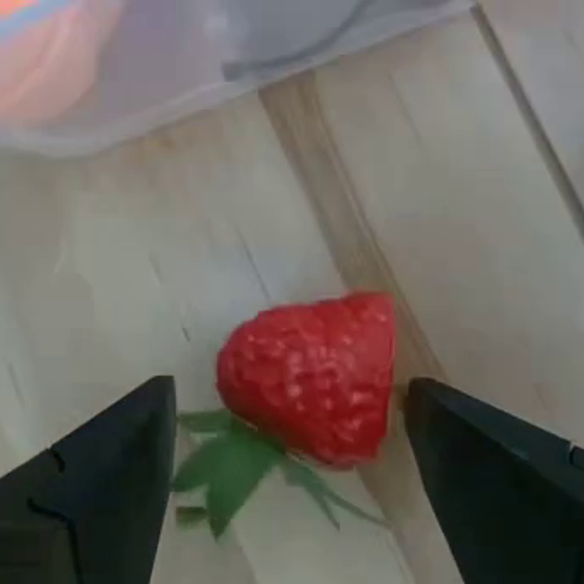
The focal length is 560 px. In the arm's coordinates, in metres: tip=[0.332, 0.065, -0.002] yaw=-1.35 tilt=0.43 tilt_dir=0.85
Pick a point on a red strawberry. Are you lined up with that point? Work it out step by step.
Red strawberry: pixel (308, 376)
Where the gripper would land: (310, 401)
Gap right in the image ≈ 0.001 m
Gap up in the image ≈ 0.006 m
Image right, in the arm's axes = (cos(yaw), sin(yaw)) = (cos(-1.35), sin(-1.35)) = (0.219, -0.976)
Image up, in the arm's axes = (-sin(yaw), cos(yaw)) = (0.976, 0.219)
Move = gap right · image right + gap up · image up = 0.001 · (0.219, -0.976) + 0.006 · (0.976, 0.219) = (0.006, 0.000) m
New position = tip + move = (0.332, 0.065) + (0.006, 0.000) = (0.338, 0.065) m
Length of the move = √(0.006² + 0.000²) = 0.006 m
Lined up (within 0.02 m)? 0.006 < 0.02, so yes
